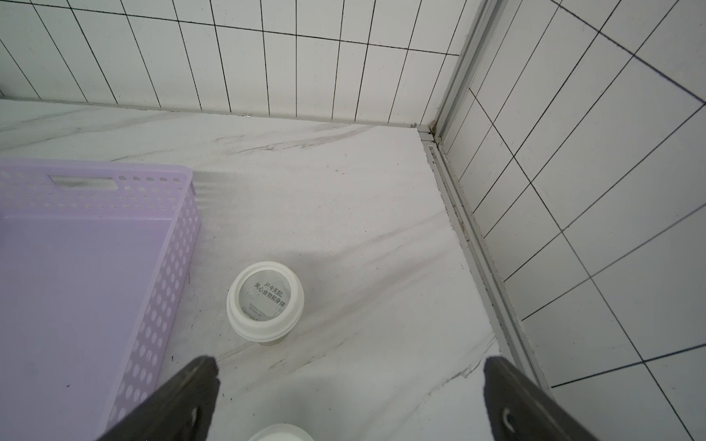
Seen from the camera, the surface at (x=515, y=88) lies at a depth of 432 millimeters.
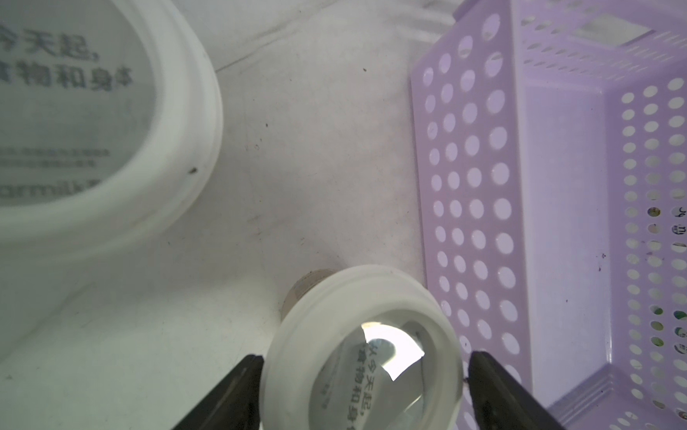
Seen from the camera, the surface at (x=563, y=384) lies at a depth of 240 millimeters.
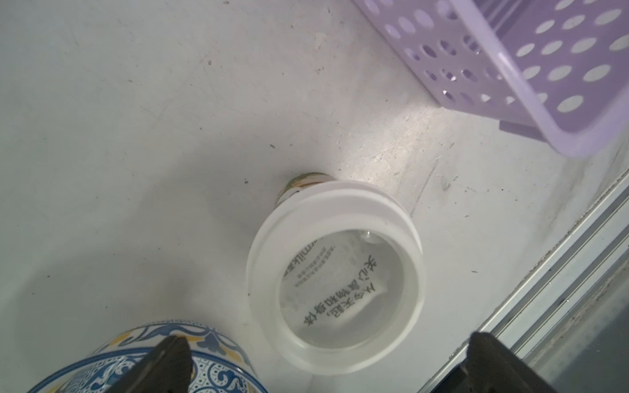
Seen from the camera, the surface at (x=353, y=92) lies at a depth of 162 millimeters.
